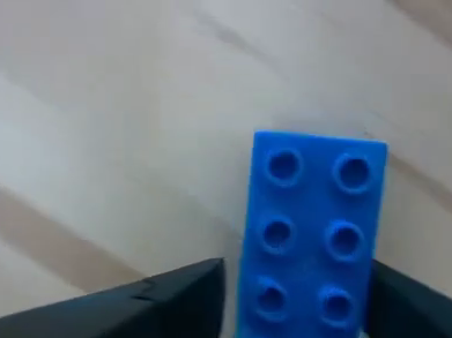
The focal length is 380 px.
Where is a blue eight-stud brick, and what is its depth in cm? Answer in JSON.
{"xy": [313, 254], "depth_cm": 8.7}
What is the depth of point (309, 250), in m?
0.09
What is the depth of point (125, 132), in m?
0.11
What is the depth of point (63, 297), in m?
0.12
